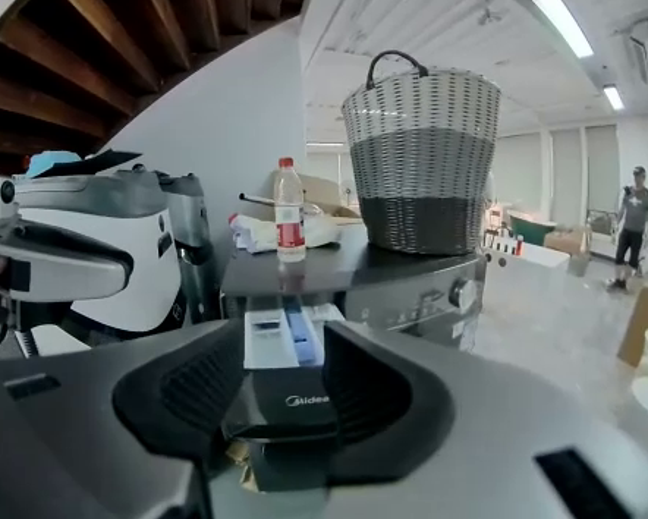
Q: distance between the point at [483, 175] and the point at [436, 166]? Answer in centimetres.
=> 14
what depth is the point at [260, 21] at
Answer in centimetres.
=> 105
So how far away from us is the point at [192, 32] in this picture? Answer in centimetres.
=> 79
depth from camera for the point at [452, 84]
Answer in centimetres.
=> 35
